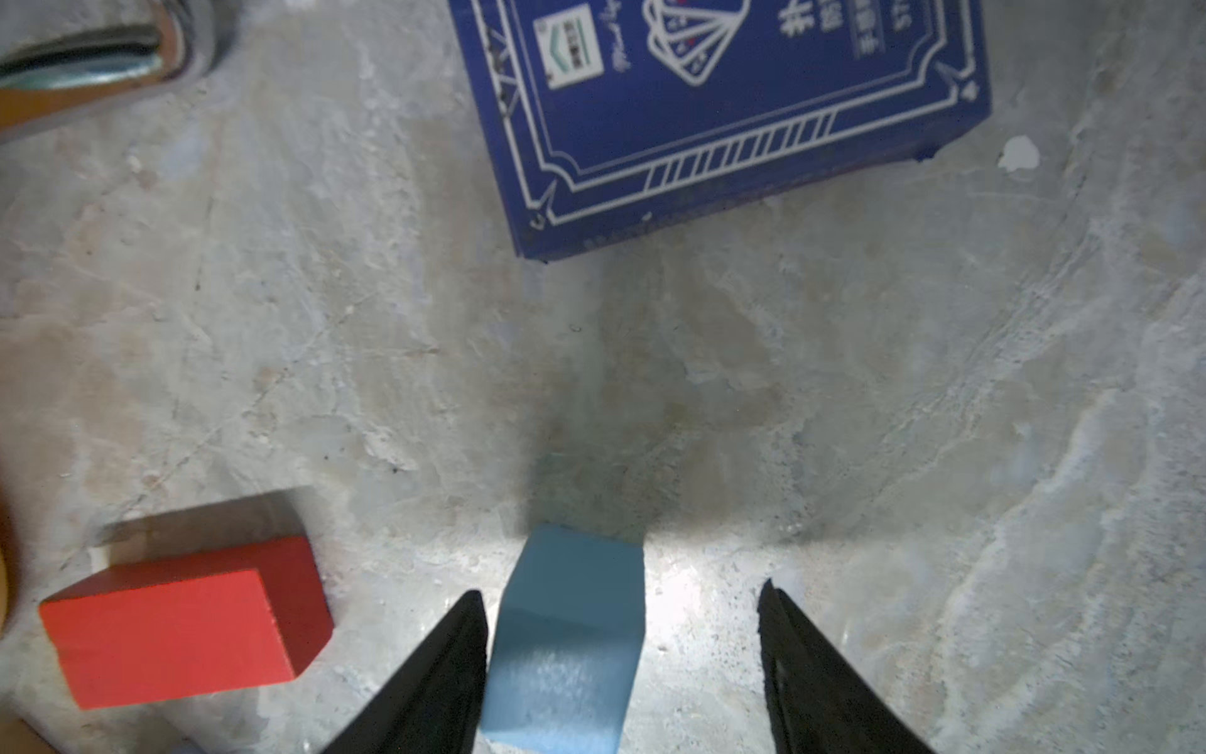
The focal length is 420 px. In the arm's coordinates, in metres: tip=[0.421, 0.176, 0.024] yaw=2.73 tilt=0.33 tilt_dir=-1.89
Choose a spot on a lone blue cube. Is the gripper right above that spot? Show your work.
Lone blue cube: at (568, 627)
Going straight down, the gripper lands at: (615, 614)
Error right in the image ~ -0.009 m
Error up in the image ~ 0.007 m, ignoring height (the point only appears below the landing spot because of the viewpoint)
Image right, in the arm's axes = (cos(yaw), sin(yaw)) = (cos(2.73), sin(2.73)) = (-0.916, 0.400)
Image up, in the arm's axes = (-sin(yaw), cos(yaw)) = (-0.400, -0.916)
Move = error right * image right + error up * image up = -0.009 * (-0.916, 0.400) + 0.007 * (-0.400, -0.916) = (0.005, -0.010) m
Target = tip + move = (0.421, 0.176) + (0.005, -0.010) = (0.426, 0.166) m
Length of the move = sqrt(0.005**2 + (-0.010)**2) = 0.011 m
Lined up (within 0.02 m)? 0.011 < 0.02, so yes
